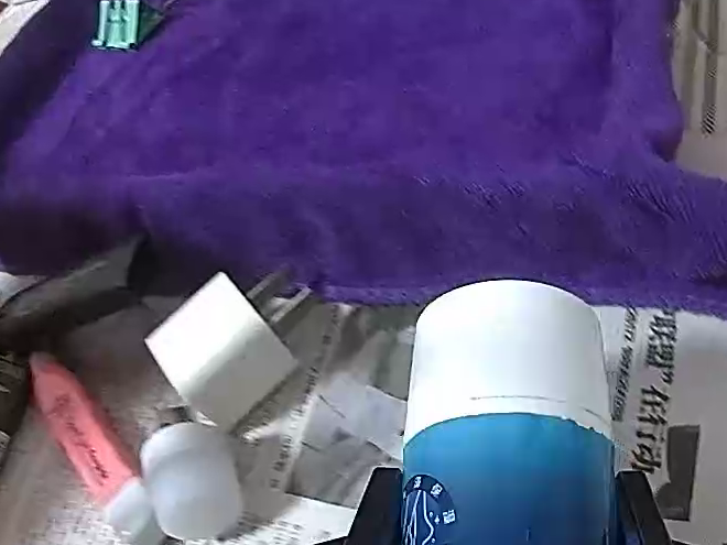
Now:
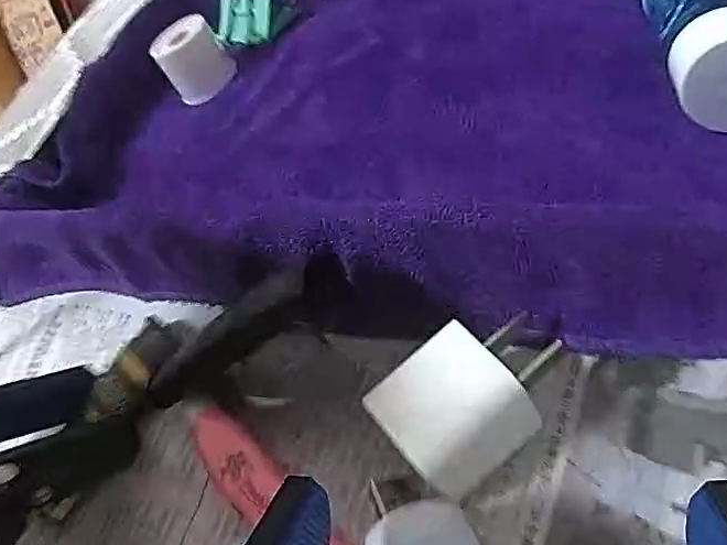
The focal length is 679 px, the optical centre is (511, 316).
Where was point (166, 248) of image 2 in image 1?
[31, 228]
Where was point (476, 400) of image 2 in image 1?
[233, 339]
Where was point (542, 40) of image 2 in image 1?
[356, 34]
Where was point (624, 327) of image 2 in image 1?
[366, 276]
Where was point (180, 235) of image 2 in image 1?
[31, 213]
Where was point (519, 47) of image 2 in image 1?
[335, 42]
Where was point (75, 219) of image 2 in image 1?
out of view
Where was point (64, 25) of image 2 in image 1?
out of view
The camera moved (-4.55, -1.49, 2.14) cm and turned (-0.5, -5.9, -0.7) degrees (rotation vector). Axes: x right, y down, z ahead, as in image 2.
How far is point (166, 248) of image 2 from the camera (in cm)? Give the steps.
In image 1: (31, 228)
Lens distortion: too large to triangulate
Depth ≈ 18.6 cm
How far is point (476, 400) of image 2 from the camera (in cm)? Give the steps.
In image 1: (233, 339)
Lens distortion: too large to triangulate
Depth ≈ 14.0 cm
